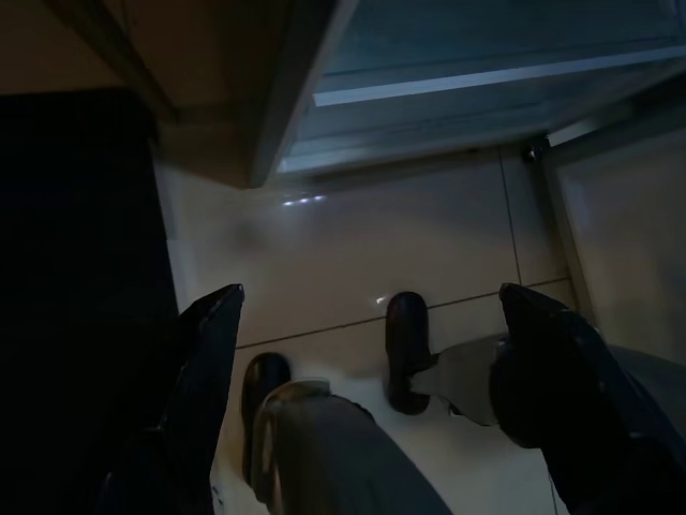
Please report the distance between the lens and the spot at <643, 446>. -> Around 6.5 centimetres.
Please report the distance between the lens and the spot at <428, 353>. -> Around 67.8 centimetres.
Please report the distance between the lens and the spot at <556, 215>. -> Around 71.5 centimetres.
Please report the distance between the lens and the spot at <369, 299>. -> Around 68.1 centimetres.
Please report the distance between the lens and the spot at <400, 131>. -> Around 59.1 centimetres.
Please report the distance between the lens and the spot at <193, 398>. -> Around 7.8 centimetres.
